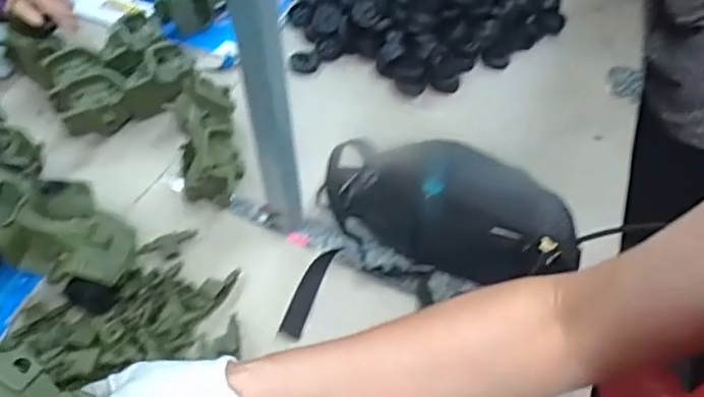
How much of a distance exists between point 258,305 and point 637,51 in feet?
2.253

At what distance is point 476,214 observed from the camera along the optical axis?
2.067 ft

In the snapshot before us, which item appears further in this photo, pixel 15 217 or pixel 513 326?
pixel 15 217

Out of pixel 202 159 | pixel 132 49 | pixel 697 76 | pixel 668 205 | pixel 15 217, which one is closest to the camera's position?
pixel 15 217

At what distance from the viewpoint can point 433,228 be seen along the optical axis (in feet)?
2.130

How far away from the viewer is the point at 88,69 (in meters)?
0.774

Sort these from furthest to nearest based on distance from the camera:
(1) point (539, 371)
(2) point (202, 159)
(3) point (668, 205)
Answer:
(3) point (668, 205) → (2) point (202, 159) → (1) point (539, 371)

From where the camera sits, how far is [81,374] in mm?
552

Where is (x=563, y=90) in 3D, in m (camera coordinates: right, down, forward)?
(0.305, -0.157, 0.858)

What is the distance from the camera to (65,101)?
0.775m

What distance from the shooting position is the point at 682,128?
100.2 cm

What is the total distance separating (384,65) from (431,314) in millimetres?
540

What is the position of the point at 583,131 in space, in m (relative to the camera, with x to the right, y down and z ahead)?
(0.313, -0.090, 0.803)

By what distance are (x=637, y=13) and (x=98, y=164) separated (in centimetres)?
85.1

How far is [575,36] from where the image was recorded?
921mm

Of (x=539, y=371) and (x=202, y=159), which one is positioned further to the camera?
(x=202, y=159)

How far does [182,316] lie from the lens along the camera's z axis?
60.2 cm

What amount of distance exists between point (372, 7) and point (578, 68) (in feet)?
1.046

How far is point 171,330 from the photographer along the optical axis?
1.980 ft

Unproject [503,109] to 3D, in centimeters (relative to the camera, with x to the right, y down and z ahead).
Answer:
(20.9, -12.3, 82.1)

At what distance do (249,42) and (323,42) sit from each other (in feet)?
1.378

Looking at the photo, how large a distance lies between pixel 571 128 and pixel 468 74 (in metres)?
0.164

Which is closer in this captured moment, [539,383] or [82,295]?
[539,383]
